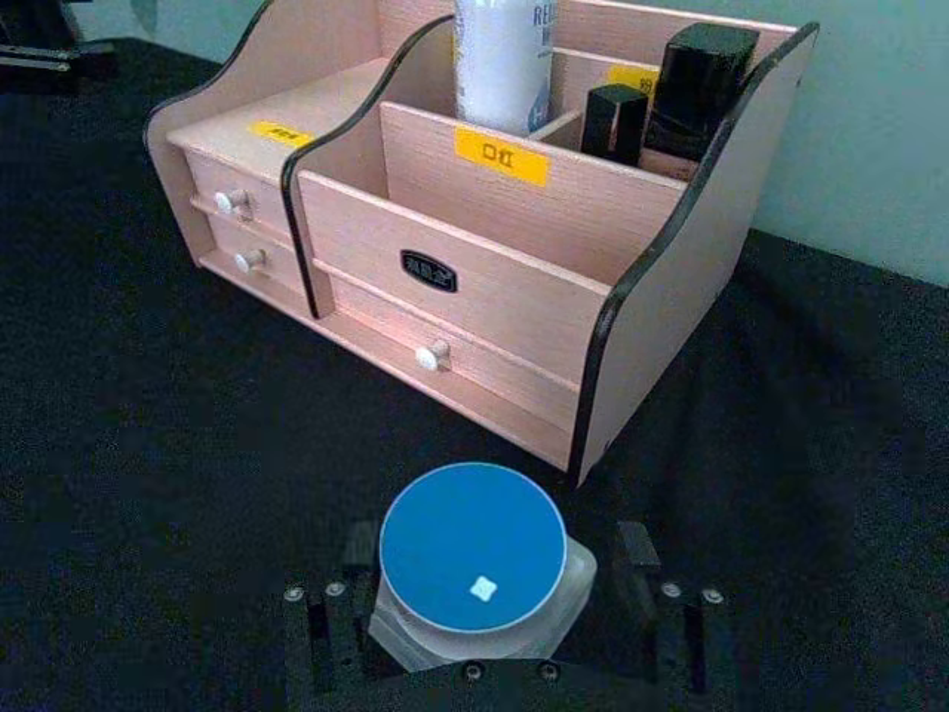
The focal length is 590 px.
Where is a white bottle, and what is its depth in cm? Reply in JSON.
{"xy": [501, 36], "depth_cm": 24.5}
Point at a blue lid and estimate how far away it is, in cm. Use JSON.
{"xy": [472, 548], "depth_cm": 16.3}
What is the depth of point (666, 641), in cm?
12.4
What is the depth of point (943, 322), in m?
0.32
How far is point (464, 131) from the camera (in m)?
0.26
